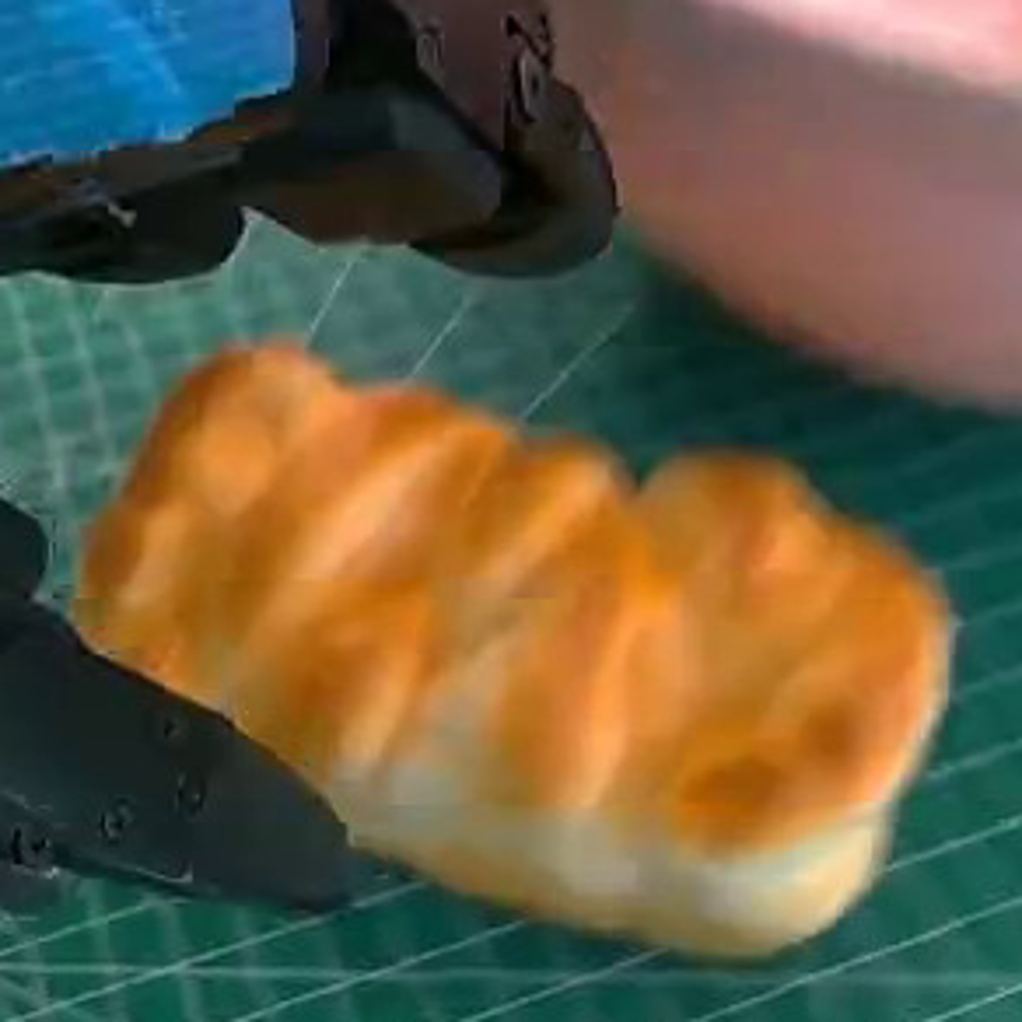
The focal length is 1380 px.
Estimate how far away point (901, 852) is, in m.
0.192
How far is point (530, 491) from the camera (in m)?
0.187
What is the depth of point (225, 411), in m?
0.200
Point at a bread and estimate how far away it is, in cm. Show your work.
Location: (617, 705)
Endpoints: (87, 553), (921, 752)
Apparent size = √((921 - 87)² + (752 - 553)²) = 857 px
Physical size ≈ 11.5 cm
Depth = focal length · physical size / apparent size = 1380 · 11.5 / 857 = 18.5 cm
